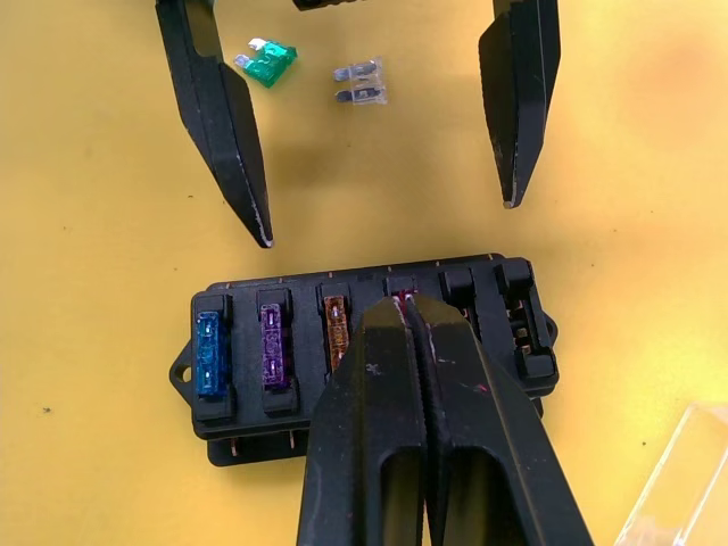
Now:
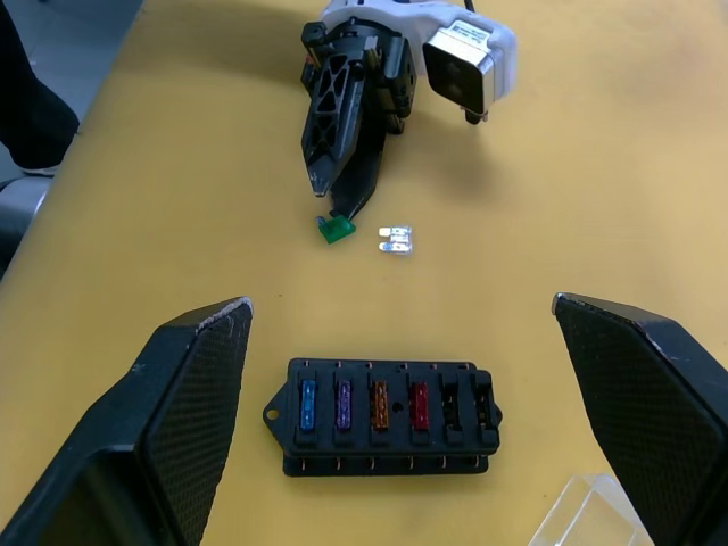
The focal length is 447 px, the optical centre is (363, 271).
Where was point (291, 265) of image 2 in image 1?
hidden
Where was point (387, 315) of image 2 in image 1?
[357, 200]
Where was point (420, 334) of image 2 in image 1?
[412, 221]
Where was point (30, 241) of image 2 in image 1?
out of view
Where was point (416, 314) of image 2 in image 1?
[403, 191]
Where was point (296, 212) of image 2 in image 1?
hidden
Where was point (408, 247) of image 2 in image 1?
[381, 95]
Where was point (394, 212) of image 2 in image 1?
[352, 45]
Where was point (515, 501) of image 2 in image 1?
[594, 457]
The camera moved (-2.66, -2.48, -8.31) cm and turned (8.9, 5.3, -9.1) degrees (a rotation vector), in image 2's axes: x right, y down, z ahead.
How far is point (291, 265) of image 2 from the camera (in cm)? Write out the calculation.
Match in image 1: hidden, so can't triangulate
Depth ~ 23.9 cm
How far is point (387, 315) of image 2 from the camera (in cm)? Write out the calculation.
Match in image 1: (357, 200)
Lens distortion: small
Corrected for the turn = (357, 200) rotated by (-8.9, -5.3, 9.1) degrees = (322, 266)
Parallax in x = 322 - 387 = -65 px
Pixels from centre = 322 - 363 = -41 px
Depth = (focal length * move right - pixels from centre * move ahead) / parallax = (447 * (-2.66) - (-41) * (-8.31)) / (-65) = (-1189.02 - 340.71) / (-65) = -1529.73 / (-65) = 23.5 cm
